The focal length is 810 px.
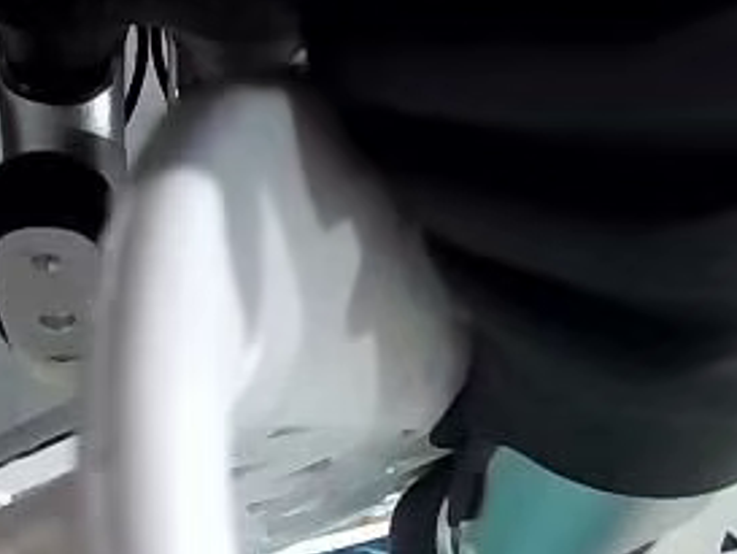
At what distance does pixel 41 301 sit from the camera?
0.107 meters

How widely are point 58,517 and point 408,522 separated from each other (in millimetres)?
60

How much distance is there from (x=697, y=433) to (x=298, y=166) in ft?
0.140

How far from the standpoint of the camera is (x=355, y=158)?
6.7 centimetres

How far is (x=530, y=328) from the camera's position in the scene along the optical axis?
72 mm

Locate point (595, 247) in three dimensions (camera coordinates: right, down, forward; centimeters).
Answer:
(1.7, -0.2, 6.6)

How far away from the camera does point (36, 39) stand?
0.080m

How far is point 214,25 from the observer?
0.068 meters

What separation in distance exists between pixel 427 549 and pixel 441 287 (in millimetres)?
46

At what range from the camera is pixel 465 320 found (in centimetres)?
7.5

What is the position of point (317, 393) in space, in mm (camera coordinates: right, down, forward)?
(-4, 10, 69)

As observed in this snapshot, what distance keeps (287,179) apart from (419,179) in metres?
0.011

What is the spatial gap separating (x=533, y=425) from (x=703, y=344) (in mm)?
18

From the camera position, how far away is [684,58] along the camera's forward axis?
0.057m

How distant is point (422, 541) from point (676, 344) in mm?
48

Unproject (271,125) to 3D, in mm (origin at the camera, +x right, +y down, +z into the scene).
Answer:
(-7, -11, 63)

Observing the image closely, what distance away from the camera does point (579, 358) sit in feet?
0.235

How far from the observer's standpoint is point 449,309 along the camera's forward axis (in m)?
0.076
